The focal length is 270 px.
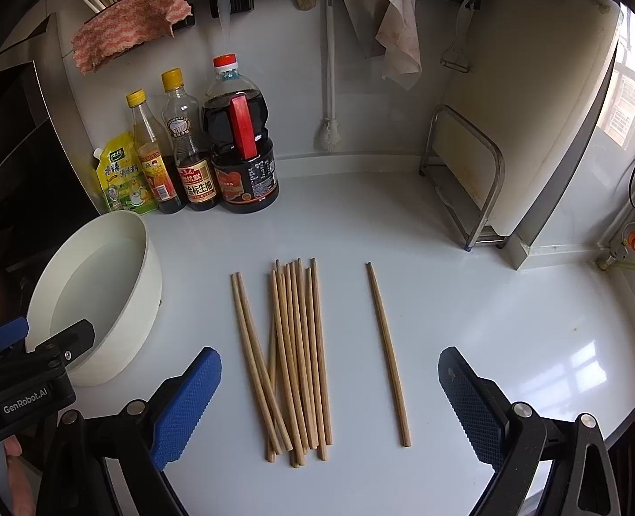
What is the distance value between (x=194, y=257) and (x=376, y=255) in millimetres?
272

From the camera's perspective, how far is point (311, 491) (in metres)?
0.186

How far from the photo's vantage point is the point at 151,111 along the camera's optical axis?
362mm

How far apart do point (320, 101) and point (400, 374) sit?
0.432 m

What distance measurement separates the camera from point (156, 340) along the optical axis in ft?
0.976

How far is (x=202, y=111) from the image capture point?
324mm

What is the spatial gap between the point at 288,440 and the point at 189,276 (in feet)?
0.855

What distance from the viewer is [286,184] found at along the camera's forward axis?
0.494 m

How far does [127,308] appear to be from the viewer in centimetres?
24.2

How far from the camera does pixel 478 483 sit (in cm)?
16.8

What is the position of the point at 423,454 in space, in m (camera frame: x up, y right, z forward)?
(-0.195, 0.106, 0.203)

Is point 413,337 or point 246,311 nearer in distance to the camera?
point 413,337

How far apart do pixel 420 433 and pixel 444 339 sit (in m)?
0.117

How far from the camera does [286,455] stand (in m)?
0.213

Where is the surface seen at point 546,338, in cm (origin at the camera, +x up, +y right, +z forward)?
(-10.7, 32.4, 26.8)

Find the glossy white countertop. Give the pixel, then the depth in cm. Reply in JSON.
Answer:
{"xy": [482, 325], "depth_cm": 29.3}

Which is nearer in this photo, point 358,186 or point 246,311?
point 246,311

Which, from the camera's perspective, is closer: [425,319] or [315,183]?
[425,319]
